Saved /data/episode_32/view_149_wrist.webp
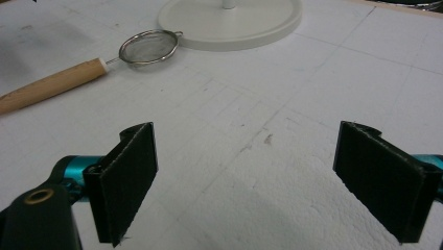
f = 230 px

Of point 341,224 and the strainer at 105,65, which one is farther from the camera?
The strainer at 105,65 sits farther back.
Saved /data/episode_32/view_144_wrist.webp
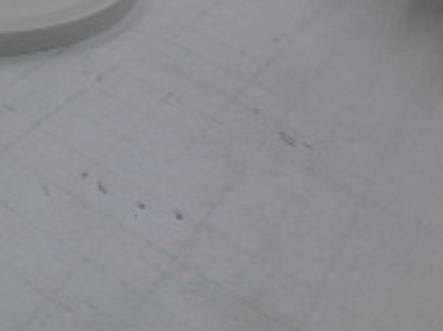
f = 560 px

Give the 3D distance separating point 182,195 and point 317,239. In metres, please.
It's about 0.055 m.
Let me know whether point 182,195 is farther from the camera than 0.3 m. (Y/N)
N
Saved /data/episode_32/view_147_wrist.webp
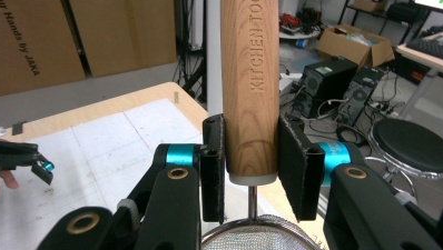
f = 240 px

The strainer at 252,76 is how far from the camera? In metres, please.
About 0.083 m from the camera.
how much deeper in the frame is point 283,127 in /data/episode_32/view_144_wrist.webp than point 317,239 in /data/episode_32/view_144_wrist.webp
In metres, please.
0.046 m, approximately.
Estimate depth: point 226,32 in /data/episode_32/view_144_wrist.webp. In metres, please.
It's 0.322 m away.
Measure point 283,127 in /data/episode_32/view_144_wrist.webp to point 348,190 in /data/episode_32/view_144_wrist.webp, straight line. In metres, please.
Straight line: 0.042 m.
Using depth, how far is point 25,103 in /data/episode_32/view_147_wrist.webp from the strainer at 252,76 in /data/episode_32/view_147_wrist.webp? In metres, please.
That's roughly 2.059 m.
